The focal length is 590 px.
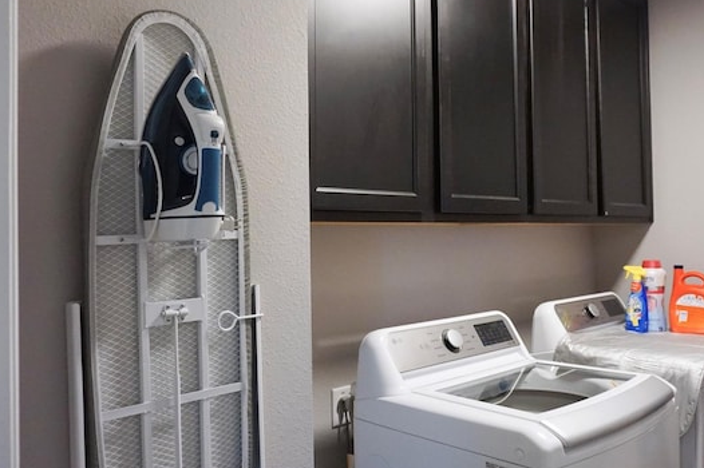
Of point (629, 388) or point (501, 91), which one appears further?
point (501, 91)

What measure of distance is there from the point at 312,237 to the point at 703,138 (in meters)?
1.74

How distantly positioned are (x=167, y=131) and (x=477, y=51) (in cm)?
107

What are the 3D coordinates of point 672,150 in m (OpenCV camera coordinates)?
(1.36, -0.35, 2.48)

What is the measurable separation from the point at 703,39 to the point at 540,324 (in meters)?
1.39

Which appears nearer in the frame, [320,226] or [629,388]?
[629,388]

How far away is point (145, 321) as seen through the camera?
0.97 meters

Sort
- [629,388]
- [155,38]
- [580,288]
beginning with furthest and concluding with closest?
[580,288] > [629,388] > [155,38]

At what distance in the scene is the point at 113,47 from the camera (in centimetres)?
97

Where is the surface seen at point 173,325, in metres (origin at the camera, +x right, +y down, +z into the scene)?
(-0.30, 0.15, 1.01)

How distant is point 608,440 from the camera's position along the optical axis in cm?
120

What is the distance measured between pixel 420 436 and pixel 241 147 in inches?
29.0

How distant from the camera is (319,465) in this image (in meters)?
1.73

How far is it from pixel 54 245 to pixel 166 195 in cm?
18

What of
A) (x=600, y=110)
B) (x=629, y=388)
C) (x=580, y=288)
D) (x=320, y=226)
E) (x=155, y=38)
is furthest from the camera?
(x=580, y=288)

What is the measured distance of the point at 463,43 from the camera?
5.49ft

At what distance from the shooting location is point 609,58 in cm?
228

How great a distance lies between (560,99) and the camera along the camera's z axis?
2025mm

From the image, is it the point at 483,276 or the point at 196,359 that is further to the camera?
the point at 483,276

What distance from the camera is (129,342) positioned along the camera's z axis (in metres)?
0.96

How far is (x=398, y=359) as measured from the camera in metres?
1.48

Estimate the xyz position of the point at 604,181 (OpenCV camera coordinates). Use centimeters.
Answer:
(96, -20, 223)

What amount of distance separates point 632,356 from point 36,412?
5.19 feet
